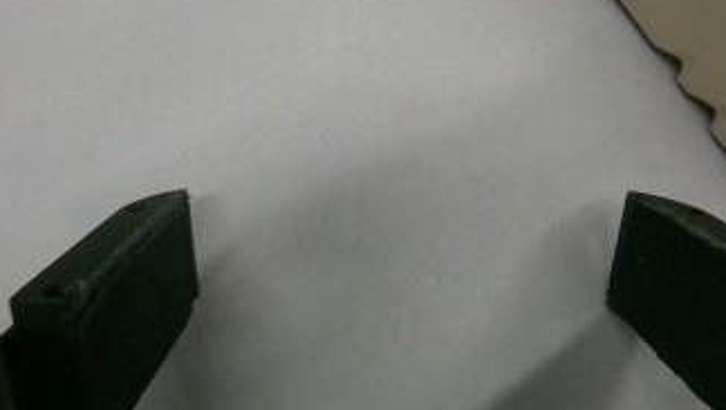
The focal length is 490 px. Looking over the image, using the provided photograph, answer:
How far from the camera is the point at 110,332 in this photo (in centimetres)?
6.6

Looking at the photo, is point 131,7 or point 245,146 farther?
point 131,7

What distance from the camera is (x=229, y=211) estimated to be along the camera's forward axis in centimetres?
10.4

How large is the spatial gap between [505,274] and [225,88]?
8.8cm

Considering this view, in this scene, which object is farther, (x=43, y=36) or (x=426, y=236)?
(x=43, y=36)

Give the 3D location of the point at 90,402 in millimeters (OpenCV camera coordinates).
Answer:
(-34, 25, 62)

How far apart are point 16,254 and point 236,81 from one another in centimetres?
6.7

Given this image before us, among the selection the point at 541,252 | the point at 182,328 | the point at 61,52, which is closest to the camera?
the point at 182,328

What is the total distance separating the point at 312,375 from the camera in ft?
0.308

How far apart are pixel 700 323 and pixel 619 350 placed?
0.024 m

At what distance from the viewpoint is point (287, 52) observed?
0.457ft

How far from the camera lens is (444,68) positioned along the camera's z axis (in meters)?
0.133

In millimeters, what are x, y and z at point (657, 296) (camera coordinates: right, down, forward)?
(53, 17, 89)

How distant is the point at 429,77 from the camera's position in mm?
130

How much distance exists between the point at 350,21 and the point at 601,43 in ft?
0.252

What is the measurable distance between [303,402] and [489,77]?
94mm

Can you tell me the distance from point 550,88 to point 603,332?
0.221ft

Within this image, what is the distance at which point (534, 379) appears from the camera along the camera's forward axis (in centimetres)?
9.8

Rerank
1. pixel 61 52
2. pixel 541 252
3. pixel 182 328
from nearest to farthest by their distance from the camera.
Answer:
pixel 182 328
pixel 541 252
pixel 61 52

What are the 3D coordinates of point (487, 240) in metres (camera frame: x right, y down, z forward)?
(0.028, 0.008, 0.110)

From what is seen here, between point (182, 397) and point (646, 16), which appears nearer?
point (182, 397)

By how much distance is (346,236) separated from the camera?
0.344ft

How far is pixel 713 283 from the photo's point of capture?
0.251 ft
